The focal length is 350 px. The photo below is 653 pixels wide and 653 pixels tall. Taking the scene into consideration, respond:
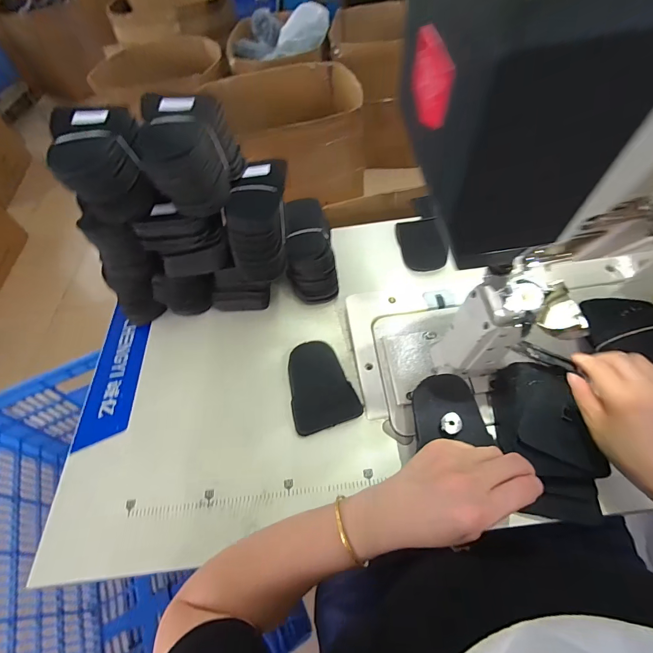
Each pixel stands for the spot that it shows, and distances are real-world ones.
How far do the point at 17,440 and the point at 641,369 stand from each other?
1.15m

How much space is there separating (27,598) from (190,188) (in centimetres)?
83.1

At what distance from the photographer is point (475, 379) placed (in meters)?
0.47

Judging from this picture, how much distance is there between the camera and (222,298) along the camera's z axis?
23.28 inches

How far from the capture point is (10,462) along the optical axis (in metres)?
0.77

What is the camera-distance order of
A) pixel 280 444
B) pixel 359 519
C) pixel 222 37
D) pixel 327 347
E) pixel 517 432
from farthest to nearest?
pixel 222 37 > pixel 327 347 > pixel 280 444 > pixel 517 432 > pixel 359 519

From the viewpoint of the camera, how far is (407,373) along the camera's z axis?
0.48 metres

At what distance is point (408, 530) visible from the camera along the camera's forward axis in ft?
0.93

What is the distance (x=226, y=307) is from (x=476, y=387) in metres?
0.41

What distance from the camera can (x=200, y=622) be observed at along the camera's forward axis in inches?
11.31

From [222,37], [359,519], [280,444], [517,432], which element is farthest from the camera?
[222,37]

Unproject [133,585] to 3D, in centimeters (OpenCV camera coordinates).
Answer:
(-46.2, 61.8, 84.0)

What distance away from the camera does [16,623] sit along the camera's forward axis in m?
0.63

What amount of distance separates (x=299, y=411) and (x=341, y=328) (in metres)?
0.15

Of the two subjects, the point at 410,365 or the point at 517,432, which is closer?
the point at 517,432

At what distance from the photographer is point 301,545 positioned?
0.31m

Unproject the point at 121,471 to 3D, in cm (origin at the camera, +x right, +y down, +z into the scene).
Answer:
(-26.7, 18.8, 45.7)

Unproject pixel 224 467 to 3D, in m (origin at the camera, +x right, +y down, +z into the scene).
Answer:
(-0.131, 0.181, 0.451)

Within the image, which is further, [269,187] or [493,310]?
[269,187]

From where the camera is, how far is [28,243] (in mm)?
2000

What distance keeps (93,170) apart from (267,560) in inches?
18.43

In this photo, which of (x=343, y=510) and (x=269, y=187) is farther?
(x=269, y=187)

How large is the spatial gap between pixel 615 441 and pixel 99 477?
58.2cm
